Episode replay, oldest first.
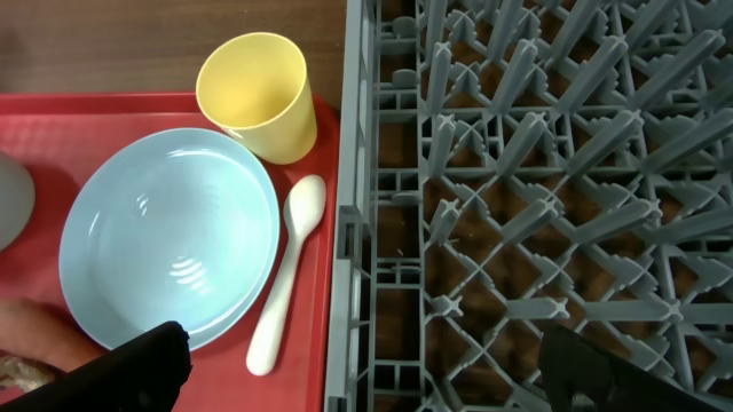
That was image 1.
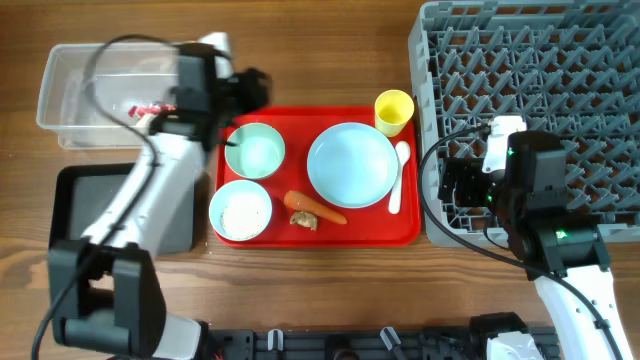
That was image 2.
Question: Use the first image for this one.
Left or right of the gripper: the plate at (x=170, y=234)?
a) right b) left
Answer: b

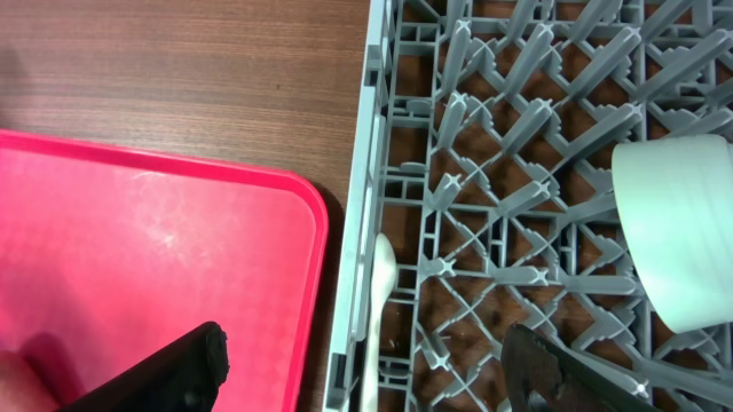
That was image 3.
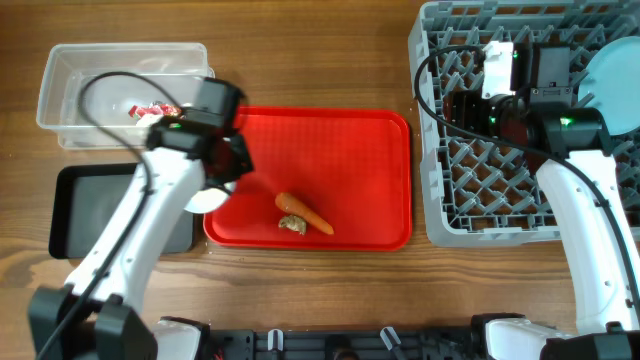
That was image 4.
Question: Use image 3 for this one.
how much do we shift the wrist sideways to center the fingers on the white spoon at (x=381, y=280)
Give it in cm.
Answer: 1.2 centimeters to the right

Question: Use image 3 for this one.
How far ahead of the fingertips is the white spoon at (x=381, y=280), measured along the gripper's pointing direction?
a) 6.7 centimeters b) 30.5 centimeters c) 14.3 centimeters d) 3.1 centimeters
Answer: c

